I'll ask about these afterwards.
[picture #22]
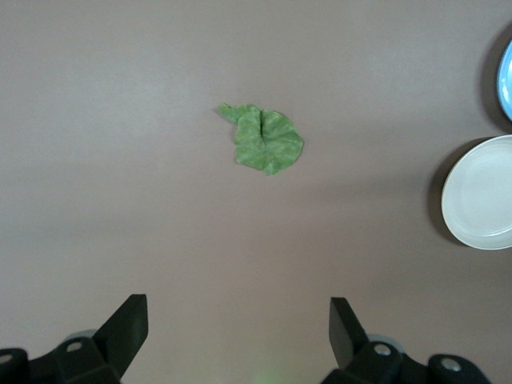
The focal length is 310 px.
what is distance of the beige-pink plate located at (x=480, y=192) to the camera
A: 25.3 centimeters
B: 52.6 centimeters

B

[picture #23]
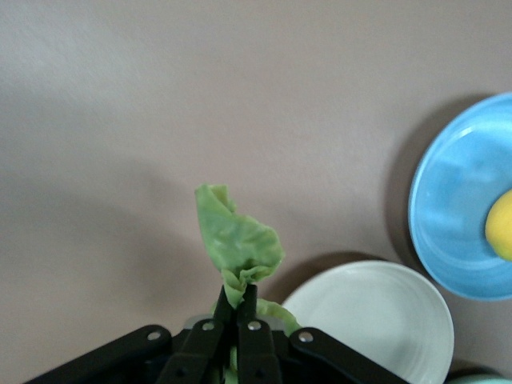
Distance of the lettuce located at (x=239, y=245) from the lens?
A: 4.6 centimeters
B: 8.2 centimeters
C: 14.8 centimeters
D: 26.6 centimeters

C

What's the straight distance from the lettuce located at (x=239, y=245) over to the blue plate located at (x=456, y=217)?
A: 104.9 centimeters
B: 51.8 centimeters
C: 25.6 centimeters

C

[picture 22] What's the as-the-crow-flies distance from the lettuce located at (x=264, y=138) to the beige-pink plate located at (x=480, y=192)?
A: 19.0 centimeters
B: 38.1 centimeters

B

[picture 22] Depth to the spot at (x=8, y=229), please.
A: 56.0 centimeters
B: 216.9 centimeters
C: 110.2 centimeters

A

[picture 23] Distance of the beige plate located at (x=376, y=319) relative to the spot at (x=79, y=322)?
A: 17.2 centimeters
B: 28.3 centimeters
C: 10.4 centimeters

B

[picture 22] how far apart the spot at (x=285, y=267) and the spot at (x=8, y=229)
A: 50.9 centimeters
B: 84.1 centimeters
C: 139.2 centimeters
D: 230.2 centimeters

A

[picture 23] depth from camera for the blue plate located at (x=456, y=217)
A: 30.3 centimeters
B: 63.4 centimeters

A

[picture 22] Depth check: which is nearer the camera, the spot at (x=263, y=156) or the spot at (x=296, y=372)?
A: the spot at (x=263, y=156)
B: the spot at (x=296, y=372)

A

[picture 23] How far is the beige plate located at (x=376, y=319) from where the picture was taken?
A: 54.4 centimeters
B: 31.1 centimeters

B

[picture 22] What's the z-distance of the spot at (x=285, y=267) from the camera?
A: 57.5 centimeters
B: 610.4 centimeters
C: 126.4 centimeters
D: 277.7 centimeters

A

